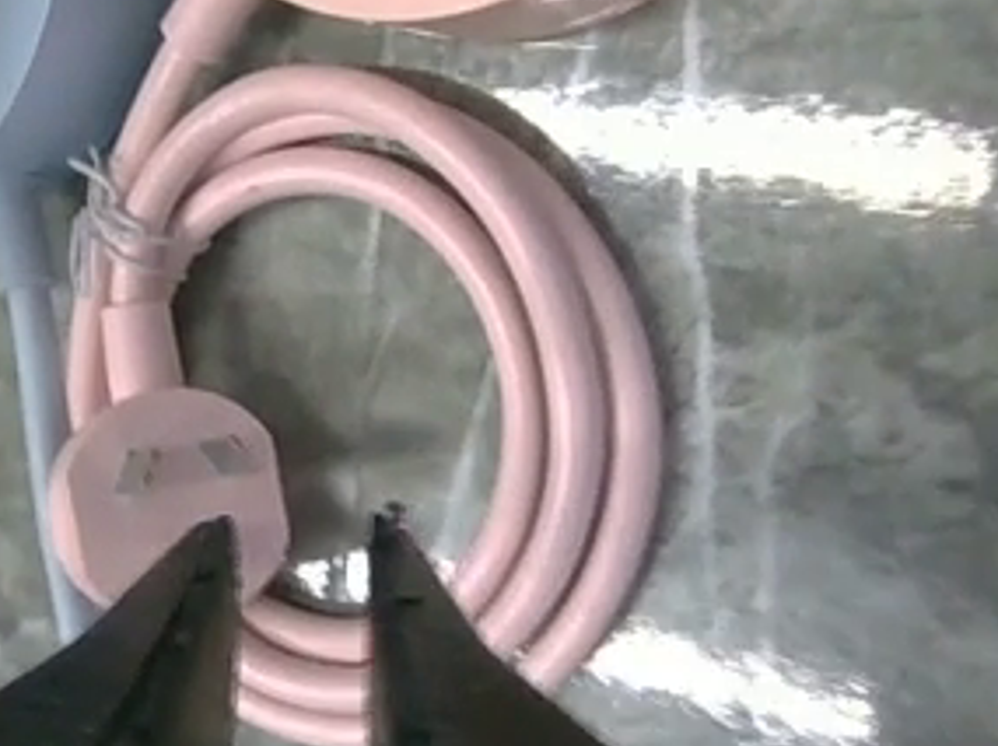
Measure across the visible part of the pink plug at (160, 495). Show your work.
Physical size ≈ 3.6 cm
Edges: (49, 501), (280, 490)
Size in the image = √((280 - 49)² + (501 - 490)²) = 231 px
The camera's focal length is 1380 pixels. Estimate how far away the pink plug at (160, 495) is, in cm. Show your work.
Distance = focal length · physical size / size in the image = 1380 · 3.6 / 231 = 21.5 cm
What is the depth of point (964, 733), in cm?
17.3
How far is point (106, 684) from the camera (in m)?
0.098
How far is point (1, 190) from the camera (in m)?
0.228
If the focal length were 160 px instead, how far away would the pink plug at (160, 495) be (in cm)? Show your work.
Distance = focal length · physical size / size in the image = 160 · 3.6 / 231 = 2.5 cm
